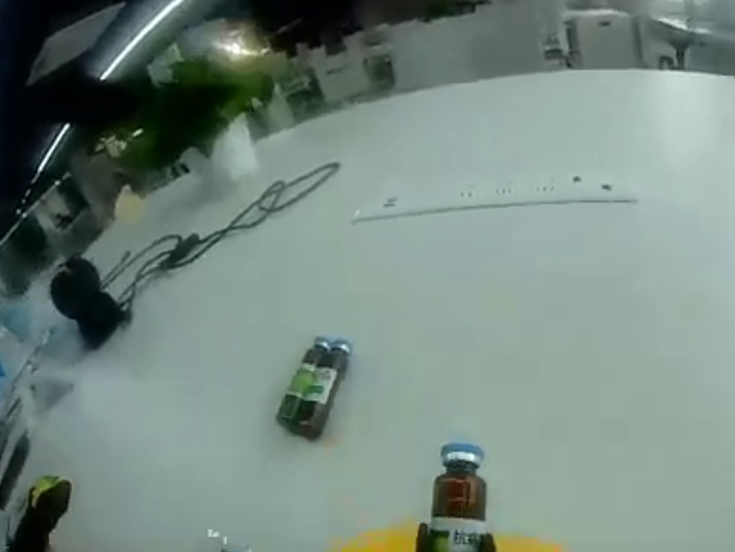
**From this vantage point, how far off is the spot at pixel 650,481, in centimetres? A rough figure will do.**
13

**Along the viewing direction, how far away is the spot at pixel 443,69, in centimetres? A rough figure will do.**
106

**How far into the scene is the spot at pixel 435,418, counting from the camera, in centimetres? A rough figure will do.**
21

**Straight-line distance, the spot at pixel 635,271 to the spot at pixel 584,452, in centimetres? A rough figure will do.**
14

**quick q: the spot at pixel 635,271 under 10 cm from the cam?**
Nope.

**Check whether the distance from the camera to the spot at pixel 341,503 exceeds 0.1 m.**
Yep.

